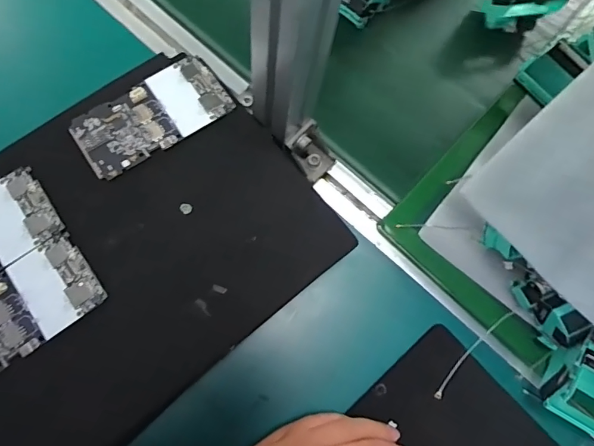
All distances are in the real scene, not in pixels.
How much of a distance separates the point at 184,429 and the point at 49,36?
34.24 inches

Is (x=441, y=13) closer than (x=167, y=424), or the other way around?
(x=167, y=424)

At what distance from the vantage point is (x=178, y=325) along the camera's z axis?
343 mm

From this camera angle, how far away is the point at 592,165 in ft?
1.14

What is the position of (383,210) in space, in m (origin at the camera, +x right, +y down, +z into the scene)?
(0.082, -0.012, 0.442)

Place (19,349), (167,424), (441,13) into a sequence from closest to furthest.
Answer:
(19,349) → (167,424) → (441,13)

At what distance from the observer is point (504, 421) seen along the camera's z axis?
0.40 meters

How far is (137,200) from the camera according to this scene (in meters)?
0.36

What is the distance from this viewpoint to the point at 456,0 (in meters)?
0.52

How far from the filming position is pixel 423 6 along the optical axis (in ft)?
1.68

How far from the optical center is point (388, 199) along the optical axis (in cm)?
44.5

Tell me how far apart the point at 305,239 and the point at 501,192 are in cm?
15.0

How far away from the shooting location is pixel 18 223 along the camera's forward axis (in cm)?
34.5

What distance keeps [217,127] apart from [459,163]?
222 mm

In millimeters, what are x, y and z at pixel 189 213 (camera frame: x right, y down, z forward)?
(-90, -8, 370)

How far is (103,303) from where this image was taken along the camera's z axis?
0.34m

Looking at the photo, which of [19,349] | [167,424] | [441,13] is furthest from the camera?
[441,13]

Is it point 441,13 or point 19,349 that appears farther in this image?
point 441,13

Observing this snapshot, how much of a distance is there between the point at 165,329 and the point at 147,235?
0.08 m

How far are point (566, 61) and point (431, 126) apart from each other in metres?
0.13

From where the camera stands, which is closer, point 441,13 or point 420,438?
point 420,438

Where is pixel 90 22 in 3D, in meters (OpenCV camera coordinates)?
(-0.455, -0.440, 0.951)

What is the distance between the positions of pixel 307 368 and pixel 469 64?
363 millimetres
